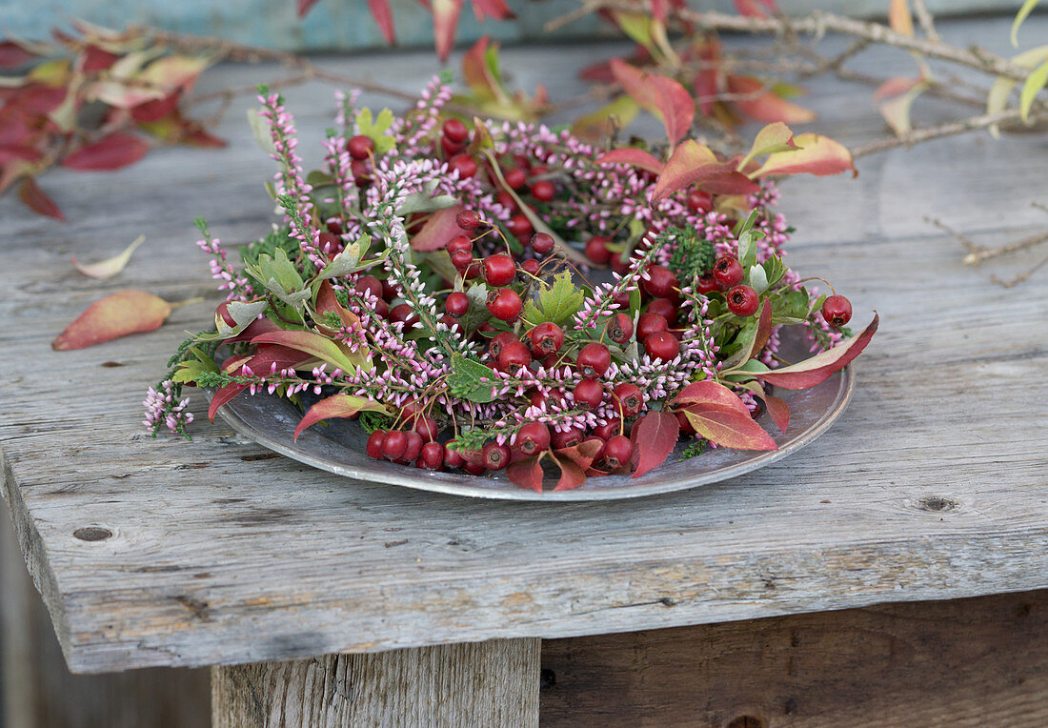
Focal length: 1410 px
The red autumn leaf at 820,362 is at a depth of 55.9cm.
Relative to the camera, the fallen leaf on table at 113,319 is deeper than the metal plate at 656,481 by 14.6cm.
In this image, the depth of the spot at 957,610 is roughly 60.8cm.
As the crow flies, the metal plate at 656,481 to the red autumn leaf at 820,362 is 9.1cm.
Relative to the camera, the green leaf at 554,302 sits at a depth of 53.6cm.
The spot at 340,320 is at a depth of 54.0cm.
